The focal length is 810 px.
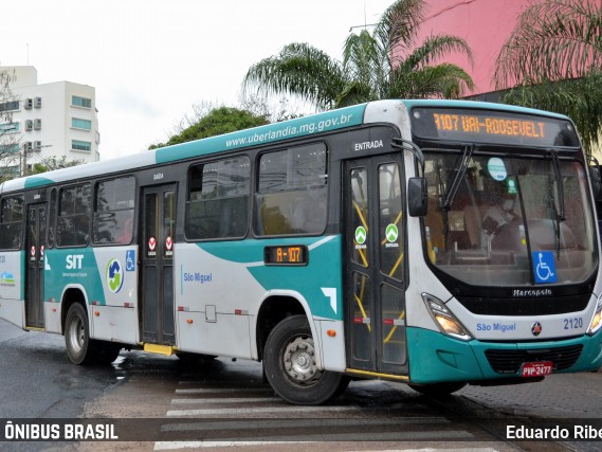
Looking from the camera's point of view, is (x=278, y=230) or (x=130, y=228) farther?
(x=130, y=228)

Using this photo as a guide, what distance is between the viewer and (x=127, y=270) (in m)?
11.7

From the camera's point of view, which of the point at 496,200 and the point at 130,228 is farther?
the point at 130,228

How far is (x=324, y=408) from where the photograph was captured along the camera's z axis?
8759mm

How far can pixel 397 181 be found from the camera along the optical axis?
7.81 metres

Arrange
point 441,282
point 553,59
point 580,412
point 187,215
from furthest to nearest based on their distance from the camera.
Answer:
1. point 553,59
2. point 187,215
3. point 580,412
4. point 441,282

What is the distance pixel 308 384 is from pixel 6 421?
3.13 metres

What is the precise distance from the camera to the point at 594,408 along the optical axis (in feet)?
30.2

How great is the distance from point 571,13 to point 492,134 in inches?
269

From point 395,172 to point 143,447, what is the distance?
3430 millimetres

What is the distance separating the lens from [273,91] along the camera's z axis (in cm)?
1784

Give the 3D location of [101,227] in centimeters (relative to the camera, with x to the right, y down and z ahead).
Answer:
(-307, 2, 1249)

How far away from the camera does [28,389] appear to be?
10.5 m

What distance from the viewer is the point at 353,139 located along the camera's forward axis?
27.2 feet

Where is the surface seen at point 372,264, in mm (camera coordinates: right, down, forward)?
(706, 374, 7993)

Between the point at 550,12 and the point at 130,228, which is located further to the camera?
the point at 550,12

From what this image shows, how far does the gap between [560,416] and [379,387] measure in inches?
99.5

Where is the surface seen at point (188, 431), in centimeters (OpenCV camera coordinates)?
(-106, 195, 772)

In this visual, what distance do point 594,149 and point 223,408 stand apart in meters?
16.2

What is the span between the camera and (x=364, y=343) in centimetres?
803

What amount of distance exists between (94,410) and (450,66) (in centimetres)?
1205

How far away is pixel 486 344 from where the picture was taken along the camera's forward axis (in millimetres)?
7354

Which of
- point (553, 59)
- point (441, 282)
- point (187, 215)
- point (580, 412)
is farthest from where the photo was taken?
point (553, 59)
